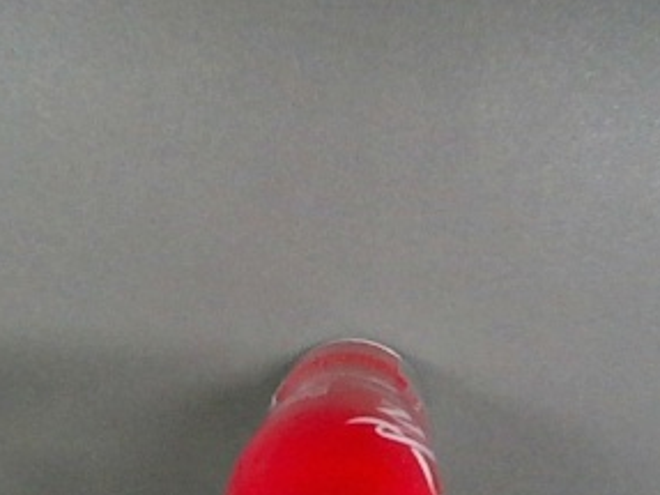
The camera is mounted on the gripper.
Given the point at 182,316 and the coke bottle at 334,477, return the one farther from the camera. point at 182,316
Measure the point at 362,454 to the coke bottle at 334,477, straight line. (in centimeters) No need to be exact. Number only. 1
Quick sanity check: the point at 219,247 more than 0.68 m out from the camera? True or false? False.
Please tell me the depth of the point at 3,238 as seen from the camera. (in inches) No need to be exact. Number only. 12
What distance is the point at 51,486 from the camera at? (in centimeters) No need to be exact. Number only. 31
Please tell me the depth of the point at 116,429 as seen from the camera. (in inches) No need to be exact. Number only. 12
